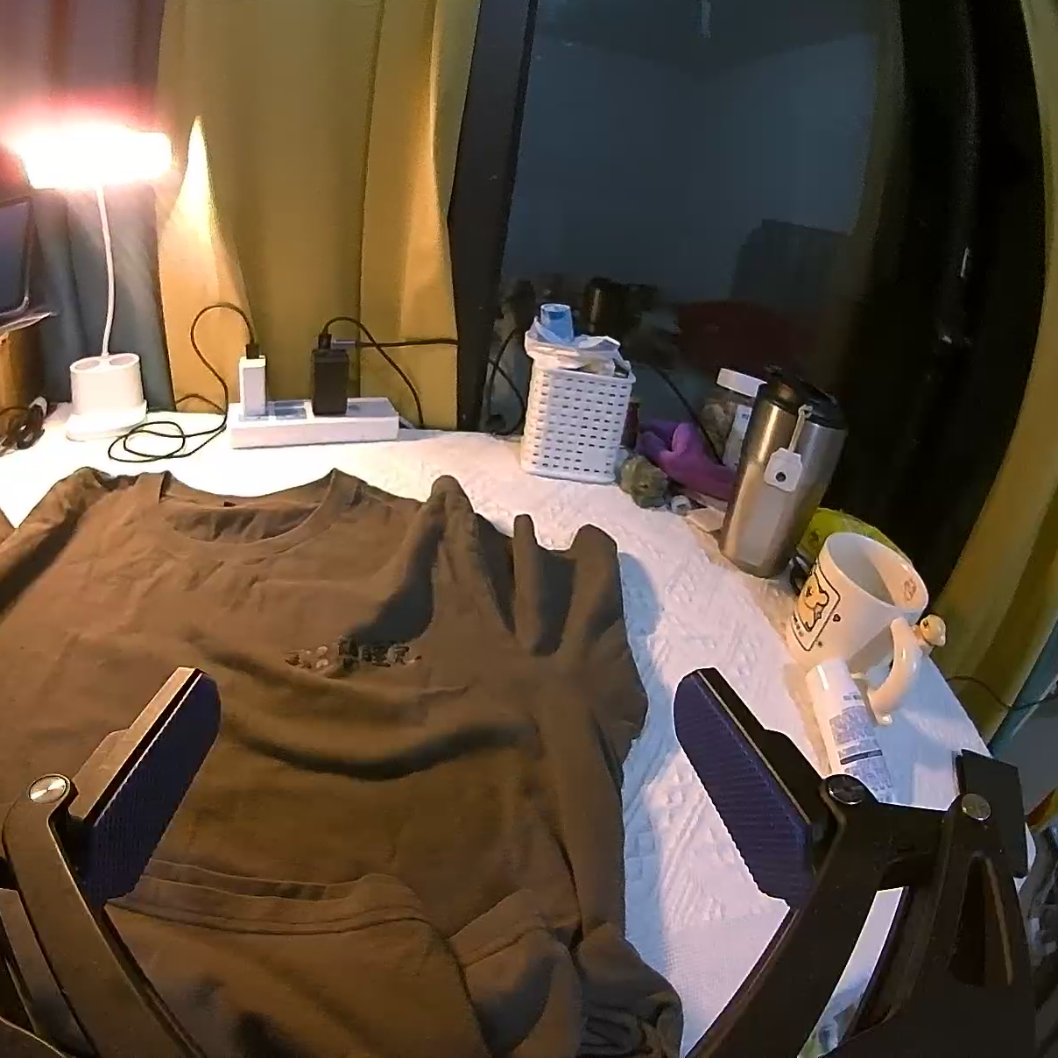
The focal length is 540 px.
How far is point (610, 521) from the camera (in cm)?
47.8
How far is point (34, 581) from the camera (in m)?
0.314
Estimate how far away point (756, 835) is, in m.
0.066
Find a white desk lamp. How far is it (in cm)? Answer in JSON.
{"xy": [76, 158], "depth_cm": 34.3}
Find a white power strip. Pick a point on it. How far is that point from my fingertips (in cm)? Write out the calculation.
Where the fingertips would meet: at (455, 667), depth: about 12.9 cm
White power strip: at (285, 423), depth: about 54.3 cm
Forward = object depth - fingertip depth = 54.3 - 12.9 = 41.4 cm
Right of the fingertips: about -17.4 cm
Down from the fingertips: about -13.7 cm
Straight-line distance = sqrt(forward^2 + right^2 + down^2) = sqrt(41.4^2 + (-17.4)^2 + (-13.7)^2) = 47.0 cm
